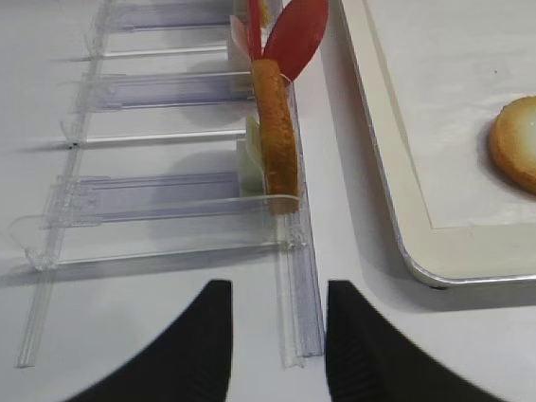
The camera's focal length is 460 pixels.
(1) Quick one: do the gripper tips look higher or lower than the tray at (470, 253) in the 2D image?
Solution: Lower.
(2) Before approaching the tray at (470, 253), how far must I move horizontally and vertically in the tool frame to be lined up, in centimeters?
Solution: 12.9 cm to the right / 7.3 cm down.
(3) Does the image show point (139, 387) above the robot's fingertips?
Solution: No.
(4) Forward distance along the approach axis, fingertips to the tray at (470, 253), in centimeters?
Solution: 17.5 cm.
